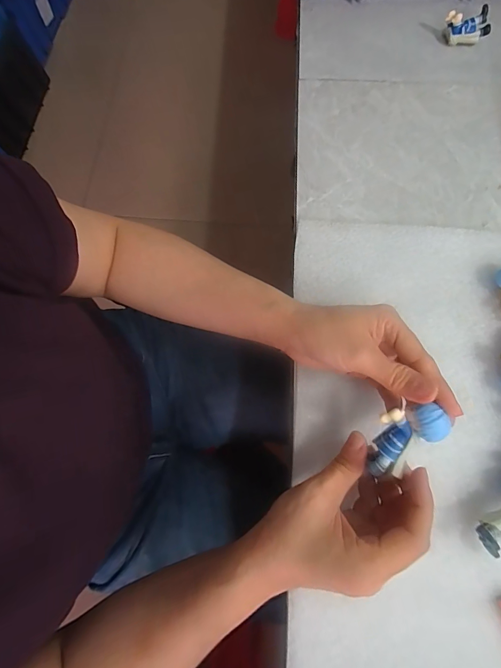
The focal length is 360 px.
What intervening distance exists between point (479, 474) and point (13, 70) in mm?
1612

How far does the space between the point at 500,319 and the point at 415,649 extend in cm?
25.3

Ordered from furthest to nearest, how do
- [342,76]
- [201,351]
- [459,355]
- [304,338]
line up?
[201,351] > [342,76] > [459,355] > [304,338]

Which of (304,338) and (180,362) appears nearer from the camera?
(304,338)

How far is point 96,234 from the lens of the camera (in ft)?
0.976

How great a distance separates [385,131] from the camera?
339 mm

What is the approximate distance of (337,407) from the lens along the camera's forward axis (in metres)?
0.300

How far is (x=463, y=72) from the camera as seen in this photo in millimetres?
346

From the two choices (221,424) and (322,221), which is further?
(221,424)

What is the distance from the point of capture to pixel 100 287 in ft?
1.064

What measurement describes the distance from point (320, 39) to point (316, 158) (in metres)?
0.156

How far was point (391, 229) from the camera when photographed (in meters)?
0.319

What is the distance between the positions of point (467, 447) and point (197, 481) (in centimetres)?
33.6

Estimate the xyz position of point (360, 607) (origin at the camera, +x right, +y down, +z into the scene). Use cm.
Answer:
(7.9, 18.8, 27.9)

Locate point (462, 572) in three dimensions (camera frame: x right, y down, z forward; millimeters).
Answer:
(155, 168, 281)

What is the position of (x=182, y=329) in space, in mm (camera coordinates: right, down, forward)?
(-88, -14, 474)

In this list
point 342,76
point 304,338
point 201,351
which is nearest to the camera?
point 304,338

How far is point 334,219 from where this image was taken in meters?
0.323

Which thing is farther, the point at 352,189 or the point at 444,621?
the point at 352,189

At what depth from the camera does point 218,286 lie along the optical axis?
0.289 metres

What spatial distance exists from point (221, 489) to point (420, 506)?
0.331 meters

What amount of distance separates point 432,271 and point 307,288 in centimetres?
11.4

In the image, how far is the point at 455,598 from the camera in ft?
0.916
